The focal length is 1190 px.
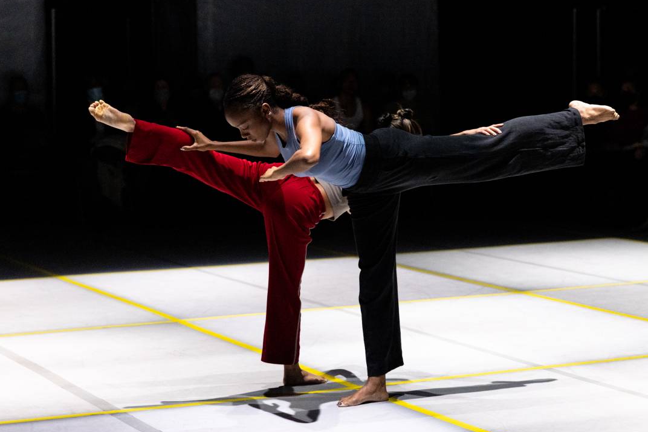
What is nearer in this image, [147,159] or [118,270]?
[147,159]

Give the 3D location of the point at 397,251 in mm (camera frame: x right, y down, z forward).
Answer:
(576, 280, 9359)

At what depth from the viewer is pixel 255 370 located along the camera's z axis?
17.8 ft

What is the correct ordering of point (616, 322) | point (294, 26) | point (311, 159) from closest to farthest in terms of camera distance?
1. point (311, 159)
2. point (616, 322)
3. point (294, 26)

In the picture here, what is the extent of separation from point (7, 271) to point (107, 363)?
122 inches

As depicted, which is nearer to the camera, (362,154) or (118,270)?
(362,154)

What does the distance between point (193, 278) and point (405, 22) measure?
5498mm

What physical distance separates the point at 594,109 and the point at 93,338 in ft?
9.03

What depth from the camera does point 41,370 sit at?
5.41 m

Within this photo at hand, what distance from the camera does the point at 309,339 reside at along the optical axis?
6.07 m

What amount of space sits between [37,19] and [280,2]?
7.90 ft

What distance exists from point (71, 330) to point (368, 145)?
242 centimetres

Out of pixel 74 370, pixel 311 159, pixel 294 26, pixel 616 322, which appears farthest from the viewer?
pixel 294 26

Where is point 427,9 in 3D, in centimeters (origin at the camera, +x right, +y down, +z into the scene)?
(110, -220, 1268)

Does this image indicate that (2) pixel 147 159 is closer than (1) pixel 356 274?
Yes

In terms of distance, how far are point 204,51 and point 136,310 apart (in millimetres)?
5489

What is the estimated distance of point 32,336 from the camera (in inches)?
243

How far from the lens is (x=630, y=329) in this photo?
6210mm

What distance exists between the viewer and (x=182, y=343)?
5.97m

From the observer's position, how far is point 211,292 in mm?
7502

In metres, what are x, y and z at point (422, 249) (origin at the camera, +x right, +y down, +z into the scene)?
(0.78, 0.27, 9.37)

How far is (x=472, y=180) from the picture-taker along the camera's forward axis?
16.4 feet

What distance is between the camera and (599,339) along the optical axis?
19.6 ft
